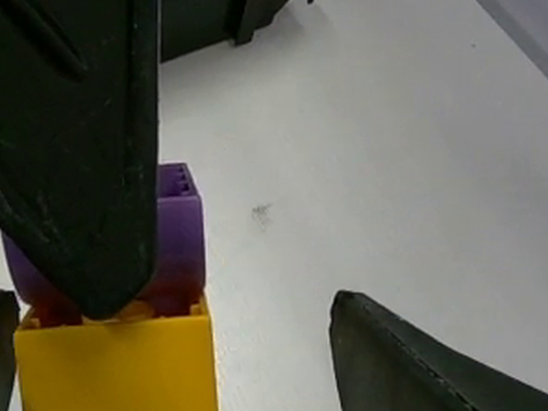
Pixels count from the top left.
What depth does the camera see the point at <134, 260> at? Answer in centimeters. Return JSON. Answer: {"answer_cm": 10.8}
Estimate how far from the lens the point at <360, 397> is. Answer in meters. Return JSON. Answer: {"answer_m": 0.128}
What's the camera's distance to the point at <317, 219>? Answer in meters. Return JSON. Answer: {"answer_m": 0.477}
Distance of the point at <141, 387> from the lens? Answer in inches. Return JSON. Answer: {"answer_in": 4.5}
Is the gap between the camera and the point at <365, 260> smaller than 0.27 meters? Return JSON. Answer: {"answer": false}
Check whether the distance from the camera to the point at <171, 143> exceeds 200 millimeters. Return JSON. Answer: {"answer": true}
